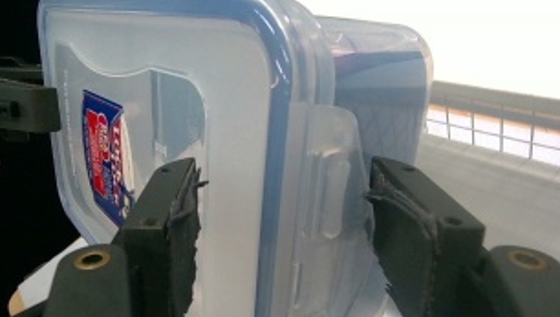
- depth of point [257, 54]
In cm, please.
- ~8.2 centimeters.
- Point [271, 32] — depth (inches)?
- ~3.1 inches.
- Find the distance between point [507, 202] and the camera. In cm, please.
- ~34.9 centimeters.
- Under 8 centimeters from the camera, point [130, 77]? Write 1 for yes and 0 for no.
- 0
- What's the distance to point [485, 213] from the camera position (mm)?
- ~349 millimeters.
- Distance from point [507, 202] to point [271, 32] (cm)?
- ~33.9 centimeters.
